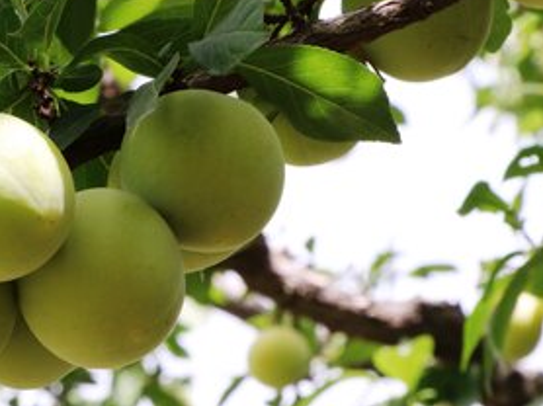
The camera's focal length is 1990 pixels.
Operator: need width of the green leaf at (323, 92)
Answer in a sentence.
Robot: The real-world width of the green leaf at (323, 92) is close to 2.1 centimeters.
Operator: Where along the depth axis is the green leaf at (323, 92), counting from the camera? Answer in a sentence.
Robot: The green leaf at (323, 92) has a depth from the camera of 47.5 centimeters.
